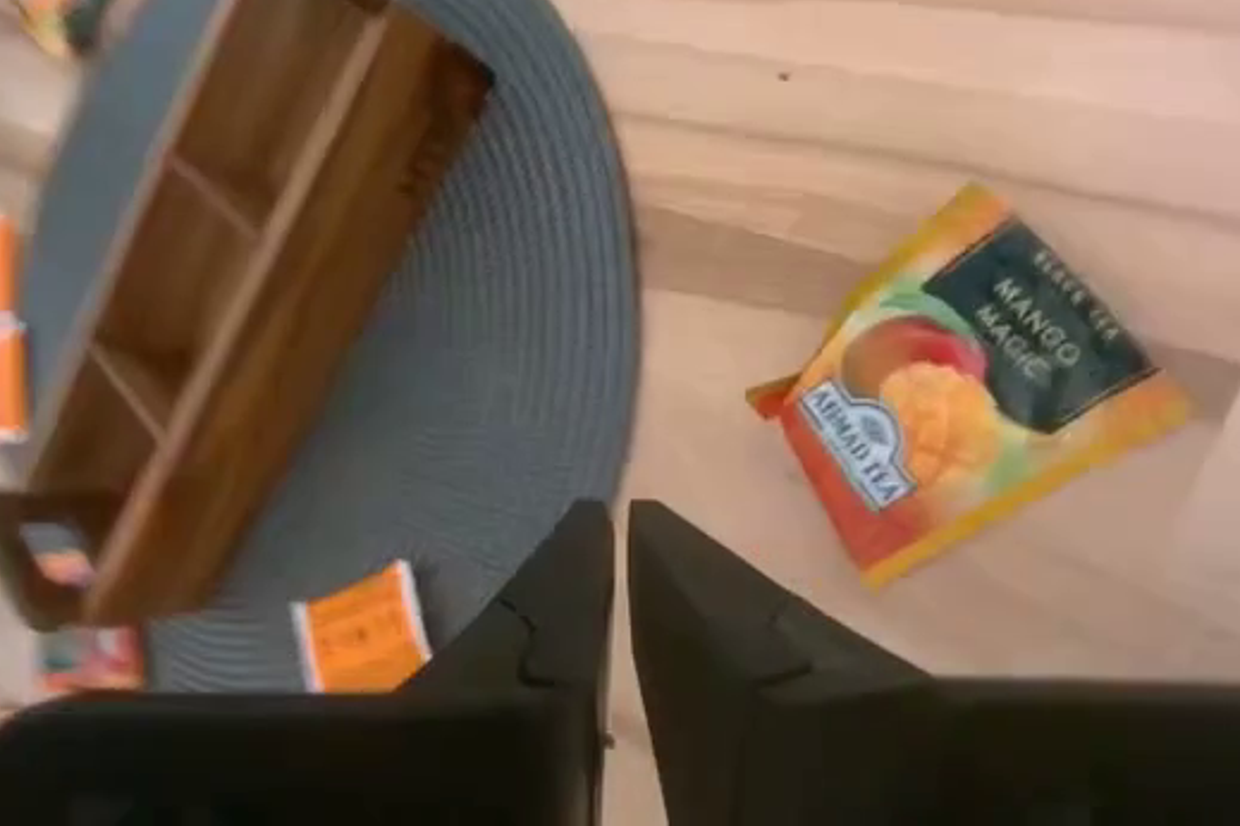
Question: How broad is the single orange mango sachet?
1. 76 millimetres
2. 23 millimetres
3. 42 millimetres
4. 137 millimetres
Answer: 1

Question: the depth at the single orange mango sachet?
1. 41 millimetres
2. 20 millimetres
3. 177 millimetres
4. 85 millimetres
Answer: 3

